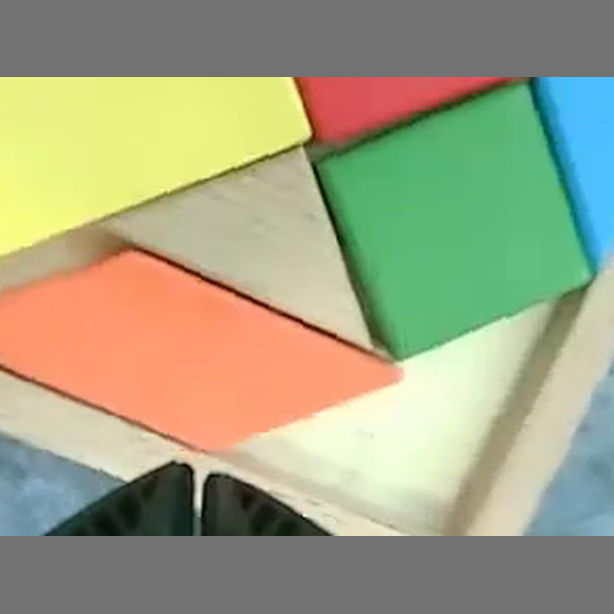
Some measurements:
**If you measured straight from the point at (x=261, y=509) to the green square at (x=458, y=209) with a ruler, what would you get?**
0.061 m

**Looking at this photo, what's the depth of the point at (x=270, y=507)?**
0.116 m

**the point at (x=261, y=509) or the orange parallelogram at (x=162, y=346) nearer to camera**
The point at (x=261, y=509)

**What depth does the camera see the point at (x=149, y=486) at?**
0.117 m

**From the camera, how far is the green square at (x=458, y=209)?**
0.151 m

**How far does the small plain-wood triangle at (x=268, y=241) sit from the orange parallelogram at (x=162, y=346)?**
0.024 m

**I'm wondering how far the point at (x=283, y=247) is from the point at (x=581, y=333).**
0.052 m

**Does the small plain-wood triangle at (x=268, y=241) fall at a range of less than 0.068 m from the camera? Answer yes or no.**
No

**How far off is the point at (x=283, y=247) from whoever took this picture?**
0.151 m

